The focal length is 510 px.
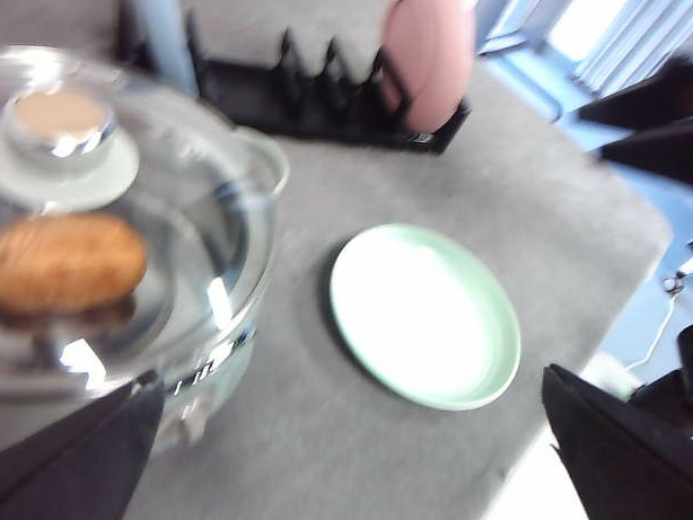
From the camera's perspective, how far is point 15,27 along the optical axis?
22.03 inches

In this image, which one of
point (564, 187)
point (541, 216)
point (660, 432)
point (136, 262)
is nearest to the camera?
point (660, 432)

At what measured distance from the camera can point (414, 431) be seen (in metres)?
0.439

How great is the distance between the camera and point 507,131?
838 mm

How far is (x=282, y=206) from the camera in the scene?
0.545 meters

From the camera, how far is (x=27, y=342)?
0.336 meters

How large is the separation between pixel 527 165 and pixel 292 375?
54.8cm

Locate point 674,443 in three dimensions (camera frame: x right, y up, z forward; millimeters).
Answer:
(53, -30, 81)

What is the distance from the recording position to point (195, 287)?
1.337 ft

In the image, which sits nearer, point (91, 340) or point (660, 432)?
point (660, 432)

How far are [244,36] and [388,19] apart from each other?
0.204 m

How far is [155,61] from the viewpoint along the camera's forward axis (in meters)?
0.463

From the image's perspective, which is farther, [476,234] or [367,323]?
[476,234]

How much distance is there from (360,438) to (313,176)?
302mm

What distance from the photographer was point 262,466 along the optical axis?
0.377 metres

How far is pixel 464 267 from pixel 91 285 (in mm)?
394

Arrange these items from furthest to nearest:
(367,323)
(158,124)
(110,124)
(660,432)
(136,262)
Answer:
(367,323) → (158,124) → (136,262) → (110,124) → (660,432)

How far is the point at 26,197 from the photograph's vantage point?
248 millimetres

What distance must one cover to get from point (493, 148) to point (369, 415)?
0.511 metres

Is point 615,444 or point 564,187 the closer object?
point 615,444

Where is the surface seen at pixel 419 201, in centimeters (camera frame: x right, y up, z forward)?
(9.1, 7.4, 63.8)

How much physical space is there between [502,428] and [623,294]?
32.0cm

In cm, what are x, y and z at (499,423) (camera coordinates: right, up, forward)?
(14.3, -15.3, 47.7)
